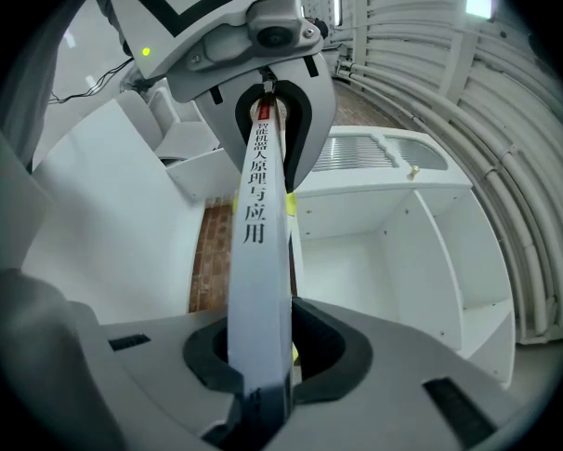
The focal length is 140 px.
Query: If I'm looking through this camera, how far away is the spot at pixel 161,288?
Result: 40.7 cm.
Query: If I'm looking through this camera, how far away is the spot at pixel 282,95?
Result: 9.0 cm.
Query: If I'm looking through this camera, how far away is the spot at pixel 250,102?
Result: 8.1 cm.
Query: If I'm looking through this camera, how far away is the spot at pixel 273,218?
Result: 6.9 cm.
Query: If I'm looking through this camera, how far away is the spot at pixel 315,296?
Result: 43.0 cm.
